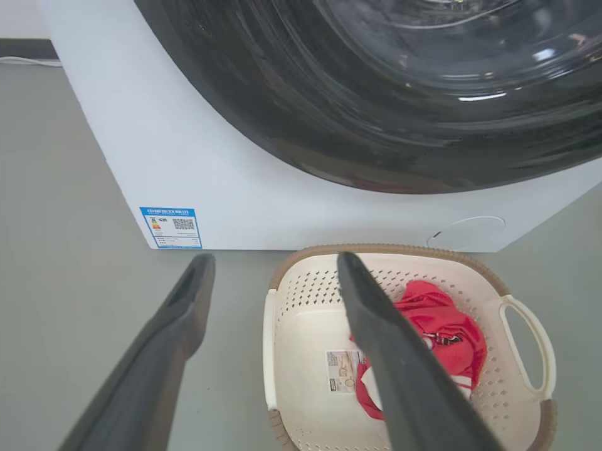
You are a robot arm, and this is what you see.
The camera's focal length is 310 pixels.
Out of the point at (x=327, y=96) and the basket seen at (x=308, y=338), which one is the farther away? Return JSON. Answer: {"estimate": "basket seen at (x=308, y=338)"}
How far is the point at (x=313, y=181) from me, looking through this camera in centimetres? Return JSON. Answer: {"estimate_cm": 34.6}
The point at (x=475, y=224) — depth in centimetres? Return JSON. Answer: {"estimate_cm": 45.8}
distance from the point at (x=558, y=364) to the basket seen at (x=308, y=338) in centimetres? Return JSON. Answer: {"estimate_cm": 40.1}
